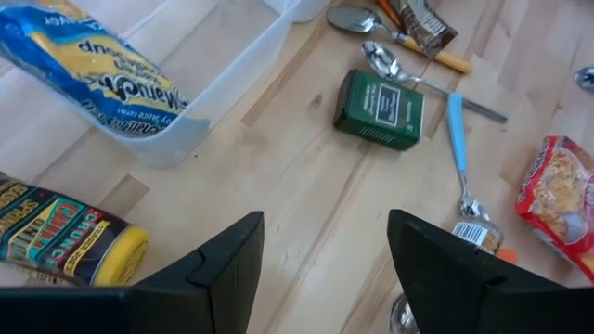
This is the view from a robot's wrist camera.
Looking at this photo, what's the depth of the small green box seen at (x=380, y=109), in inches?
11.4 in
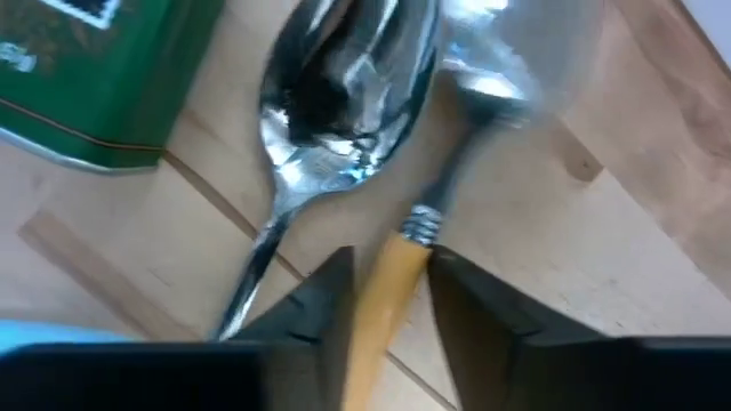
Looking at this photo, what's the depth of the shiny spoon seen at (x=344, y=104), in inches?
3.5 in
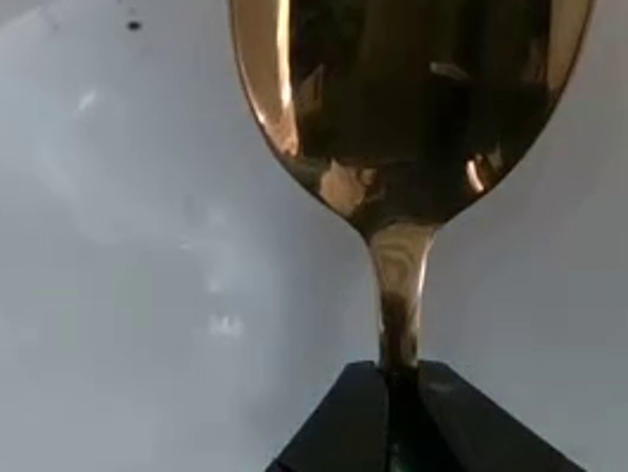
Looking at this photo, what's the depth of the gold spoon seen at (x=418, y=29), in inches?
3.9 in
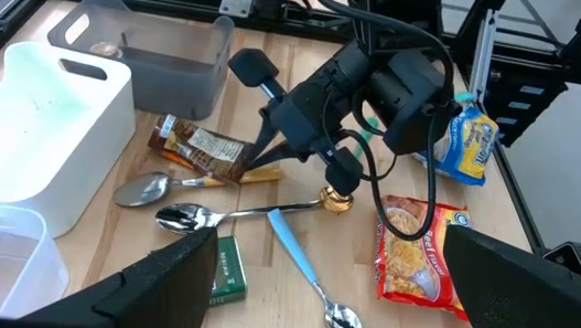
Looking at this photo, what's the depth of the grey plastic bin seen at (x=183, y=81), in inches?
17.6 in
